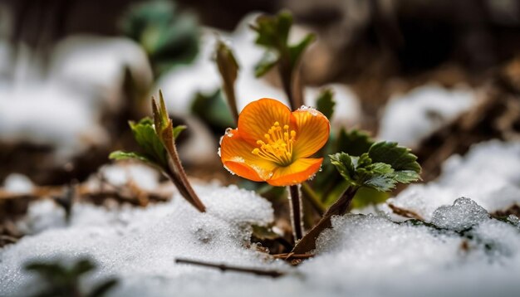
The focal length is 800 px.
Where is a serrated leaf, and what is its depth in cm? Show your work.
Pixel: (278, 42)
Opposite edges: (273, 16), (289, 72)
Apparent size = sqrt((289 - 273)**2 + (72 - 16)**2) = 58 px
Real size ~ 2.3 cm
Depth = focal length * real size / apparent size = 800 * 2.3 / 58 = 31.7 cm
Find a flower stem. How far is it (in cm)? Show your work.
Pixel: (326, 221)
Opposite edges: (296, 253), (356, 187)
Apparent size = sqrt((356 - 296)**2 + (253 - 187)**2) = 89 px
Real size ~ 2.8 cm
Depth = focal length * real size / apparent size = 800 * 2.8 / 89 = 25.2 cm
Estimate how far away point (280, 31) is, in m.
0.310
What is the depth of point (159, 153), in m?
0.272
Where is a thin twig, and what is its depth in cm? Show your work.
Pixel: (232, 268)
Opposite edges: (175, 260), (284, 274)
Apparent size = sqrt((284 - 175)**2 + (274 - 260)**2) = 110 px
Real size ~ 3.1 cm
Depth = focal length * real size / apparent size = 800 * 3.1 / 110 = 22.5 cm
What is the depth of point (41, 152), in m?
0.457
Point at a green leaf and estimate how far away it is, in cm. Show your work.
Pixel: (378, 167)
Opposite edges: (336, 167), (419, 166)
Apparent size = sqrt((419 - 336)**2 + (167 - 166)**2) = 83 px
Real size ~ 2.6 cm
Depth = focal length * real size / apparent size = 800 * 2.6 / 83 = 25.1 cm
